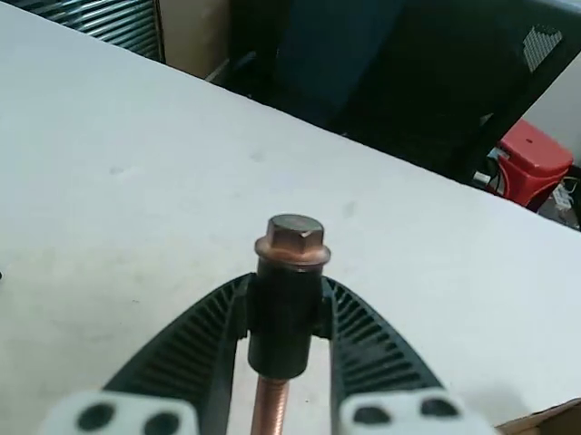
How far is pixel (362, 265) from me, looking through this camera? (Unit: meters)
0.363 m.
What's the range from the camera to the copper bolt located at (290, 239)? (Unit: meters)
0.120 m.
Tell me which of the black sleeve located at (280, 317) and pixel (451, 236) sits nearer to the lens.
The black sleeve located at (280, 317).
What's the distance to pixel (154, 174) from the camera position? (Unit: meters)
0.393 m.
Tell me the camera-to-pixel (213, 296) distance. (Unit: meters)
0.116 m.
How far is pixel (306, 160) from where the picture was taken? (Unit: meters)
0.464 m.
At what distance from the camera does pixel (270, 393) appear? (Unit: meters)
0.133 m.
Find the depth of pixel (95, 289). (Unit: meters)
0.293 m.
